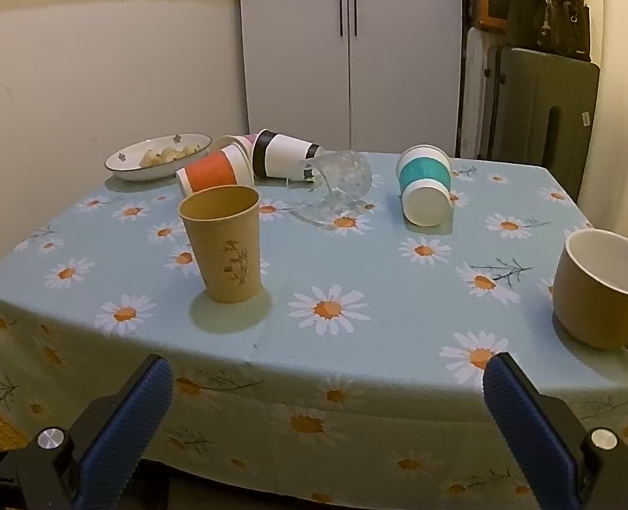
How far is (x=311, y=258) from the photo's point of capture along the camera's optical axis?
15.67 inches

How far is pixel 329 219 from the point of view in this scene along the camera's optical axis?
0.470 metres

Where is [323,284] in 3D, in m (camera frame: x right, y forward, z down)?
(0.009, 0.359, 0.027)

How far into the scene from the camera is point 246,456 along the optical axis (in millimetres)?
359

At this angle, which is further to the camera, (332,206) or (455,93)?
(455,93)

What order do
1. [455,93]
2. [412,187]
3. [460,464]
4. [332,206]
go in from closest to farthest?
1. [460,464]
2. [412,187]
3. [332,206]
4. [455,93]

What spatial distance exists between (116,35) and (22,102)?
15.65 inches

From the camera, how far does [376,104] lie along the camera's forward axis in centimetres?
169.0

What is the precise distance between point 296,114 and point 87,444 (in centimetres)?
188.1

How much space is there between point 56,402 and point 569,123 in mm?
1520

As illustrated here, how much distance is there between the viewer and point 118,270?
0.392 m

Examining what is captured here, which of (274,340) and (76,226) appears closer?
(274,340)

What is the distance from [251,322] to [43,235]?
402 millimetres

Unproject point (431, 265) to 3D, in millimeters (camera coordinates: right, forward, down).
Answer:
(118, 377, 11)

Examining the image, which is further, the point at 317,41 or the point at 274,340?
the point at 317,41

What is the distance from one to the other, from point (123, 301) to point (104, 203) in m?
0.297

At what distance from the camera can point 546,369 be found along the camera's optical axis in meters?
0.247

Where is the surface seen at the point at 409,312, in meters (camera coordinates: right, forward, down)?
(0.081, 0.318, 0.049)

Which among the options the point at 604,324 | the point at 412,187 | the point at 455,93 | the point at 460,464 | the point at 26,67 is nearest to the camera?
the point at 604,324

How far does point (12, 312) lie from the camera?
0.345 meters

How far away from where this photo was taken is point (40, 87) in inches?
26.98

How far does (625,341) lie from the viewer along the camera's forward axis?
0.231 m

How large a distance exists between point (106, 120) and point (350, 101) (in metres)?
1.132
